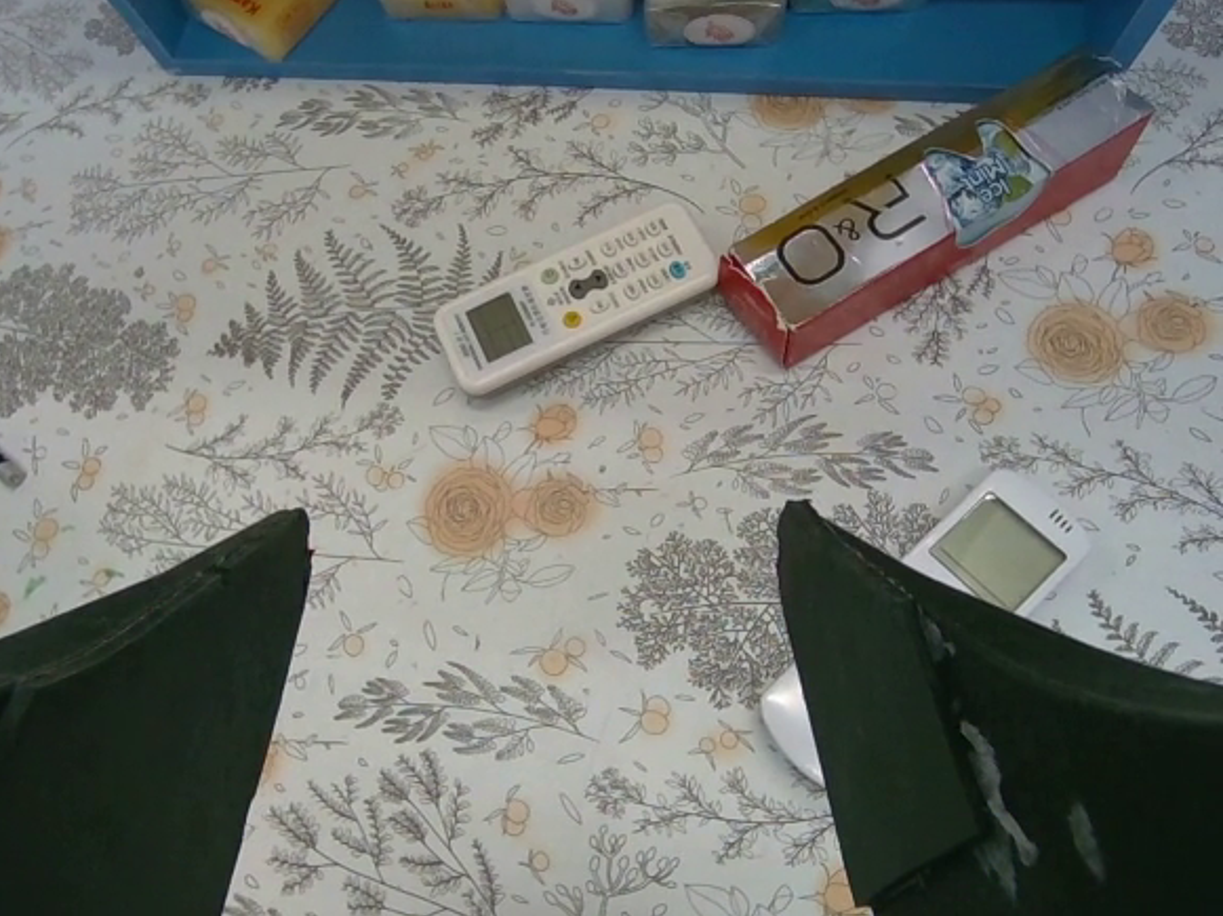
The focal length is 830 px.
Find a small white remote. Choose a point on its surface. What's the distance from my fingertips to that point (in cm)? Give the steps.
Where the fingertips would meet: at (542, 528), depth ≈ 14.9 cm
Small white remote: at (529, 319), depth ≈ 37.8 cm
Forward = object depth - fingertip depth = 37.8 - 14.9 = 22.9 cm
Right of the fingertips ≈ -0.8 cm
Down from the fingertips ≈ -6.6 cm
Distance = sqrt(forward^2 + right^2 + down^2) = sqrt(22.9^2 + (-0.8)^2 + (-6.6)^2) = 23.8 cm
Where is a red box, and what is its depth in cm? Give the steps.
Position in the image: (1024, 154)
Edge pixels: (739, 319), (1131, 92)
Span in pixels = sqrt((1131 - 739)^2 + (319 - 92)^2) = 453 px
Real span ≈ 18.7 cm
Distance from the camera = focal length * real span / span in pixels = 830 * 18.7 / 453 = 34.3 cm
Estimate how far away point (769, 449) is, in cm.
36.6
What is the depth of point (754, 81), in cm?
41.9
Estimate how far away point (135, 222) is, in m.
0.458
